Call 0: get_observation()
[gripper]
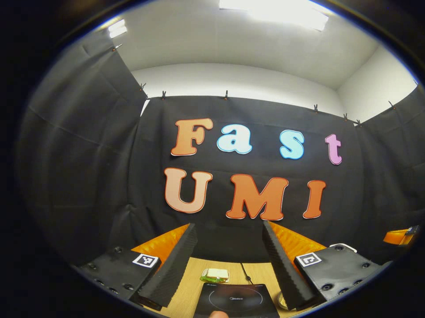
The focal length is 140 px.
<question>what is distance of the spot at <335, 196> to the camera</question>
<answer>65 centimeters.</answer>
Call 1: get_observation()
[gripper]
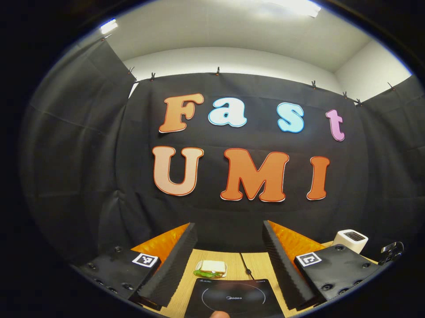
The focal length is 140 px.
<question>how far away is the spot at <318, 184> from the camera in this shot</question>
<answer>63 centimeters.</answer>
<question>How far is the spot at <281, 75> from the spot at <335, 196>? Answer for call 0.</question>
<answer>291 centimeters.</answer>
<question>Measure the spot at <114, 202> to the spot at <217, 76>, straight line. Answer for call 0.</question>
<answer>287 centimeters.</answer>
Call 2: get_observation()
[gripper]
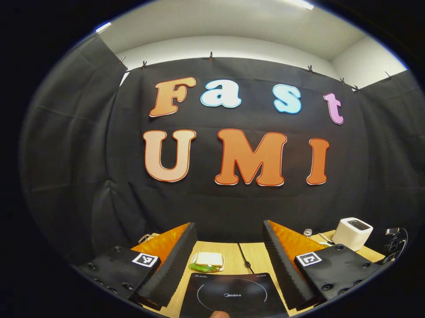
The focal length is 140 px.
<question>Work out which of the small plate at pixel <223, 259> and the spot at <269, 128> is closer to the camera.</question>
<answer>The small plate at pixel <223, 259>.</answer>
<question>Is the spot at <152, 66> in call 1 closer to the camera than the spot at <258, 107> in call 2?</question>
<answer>No.</answer>
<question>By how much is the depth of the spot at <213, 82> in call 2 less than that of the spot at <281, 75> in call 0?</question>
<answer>151 centimeters.</answer>
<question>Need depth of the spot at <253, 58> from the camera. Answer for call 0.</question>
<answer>214 centimeters.</answer>
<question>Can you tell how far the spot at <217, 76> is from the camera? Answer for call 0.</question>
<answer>241 centimeters.</answer>
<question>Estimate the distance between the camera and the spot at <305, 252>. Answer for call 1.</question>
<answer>6 centimeters.</answer>
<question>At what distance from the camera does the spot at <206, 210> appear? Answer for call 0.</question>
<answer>76 centimeters.</answer>
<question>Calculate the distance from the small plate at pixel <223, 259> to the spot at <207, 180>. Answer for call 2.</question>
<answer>43 centimeters.</answer>
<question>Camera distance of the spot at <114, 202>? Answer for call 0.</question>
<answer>65 centimeters.</answer>
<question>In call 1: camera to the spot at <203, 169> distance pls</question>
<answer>72 centimeters.</answer>
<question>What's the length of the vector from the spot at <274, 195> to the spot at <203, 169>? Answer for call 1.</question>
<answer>40 centimeters.</answer>
